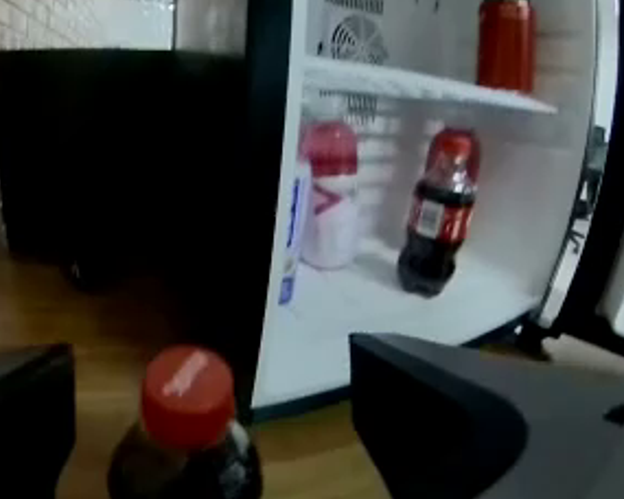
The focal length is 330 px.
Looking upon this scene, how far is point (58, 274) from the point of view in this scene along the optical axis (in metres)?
0.35

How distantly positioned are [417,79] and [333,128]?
0.13 metres

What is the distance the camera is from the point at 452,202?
0.32m

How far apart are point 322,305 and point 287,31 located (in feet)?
0.84

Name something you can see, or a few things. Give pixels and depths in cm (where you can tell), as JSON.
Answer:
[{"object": "red cap", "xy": [329, 147], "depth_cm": 33.6}, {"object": "small cola bottle", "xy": [182, 482]}]

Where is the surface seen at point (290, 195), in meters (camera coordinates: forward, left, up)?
(0.162, 0.010, 0.026)

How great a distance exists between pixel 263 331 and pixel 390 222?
345 millimetres

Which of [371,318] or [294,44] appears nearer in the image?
[294,44]

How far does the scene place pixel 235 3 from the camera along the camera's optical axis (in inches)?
5.12

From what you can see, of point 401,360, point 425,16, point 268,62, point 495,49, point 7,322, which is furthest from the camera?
point 425,16

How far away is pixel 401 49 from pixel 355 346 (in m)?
0.41

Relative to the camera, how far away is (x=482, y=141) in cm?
42.5

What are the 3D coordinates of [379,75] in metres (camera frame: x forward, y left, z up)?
(0.199, -0.048, 0.108)

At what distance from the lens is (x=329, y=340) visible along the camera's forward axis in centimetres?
29.4

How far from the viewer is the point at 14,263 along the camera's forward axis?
0.34 metres

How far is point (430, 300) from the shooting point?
36.4 cm

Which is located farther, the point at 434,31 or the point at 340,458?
the point at 434,31

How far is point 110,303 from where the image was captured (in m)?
0.34
